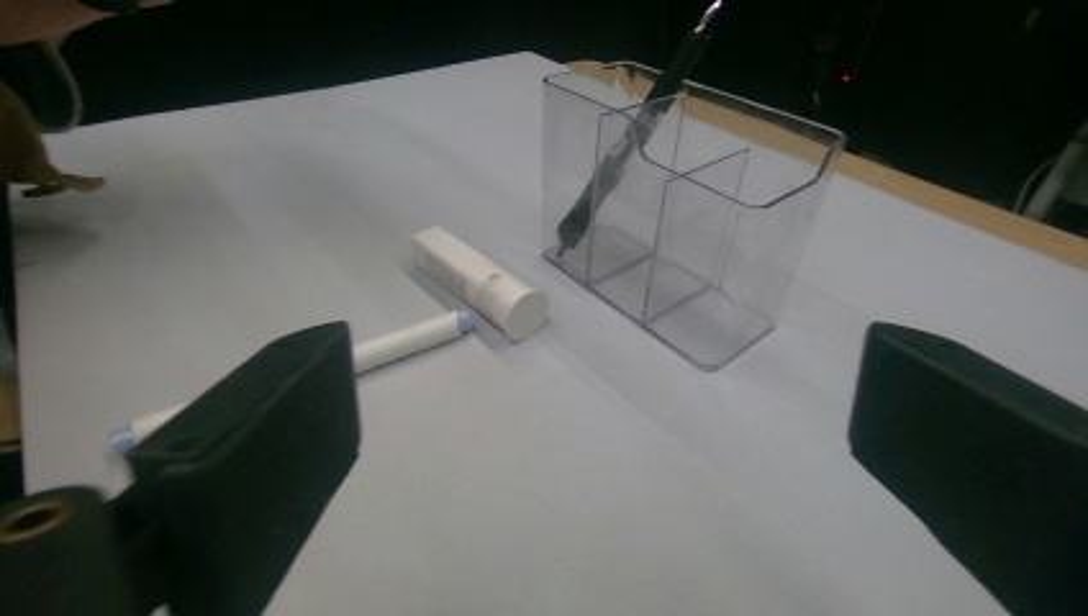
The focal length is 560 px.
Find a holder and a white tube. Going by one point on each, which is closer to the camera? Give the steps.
Holder: at (686, 255), depth ≈ 23.7 cm
White tube: at (496, 293), depth ≈ 26.3 cm
Depths: 23.7 < 26.3
Answer: holder
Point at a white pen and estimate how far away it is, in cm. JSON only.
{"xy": [442, 327], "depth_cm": 26.2}
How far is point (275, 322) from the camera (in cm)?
27.5
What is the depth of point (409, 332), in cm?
25.6
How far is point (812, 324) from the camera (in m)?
0.288
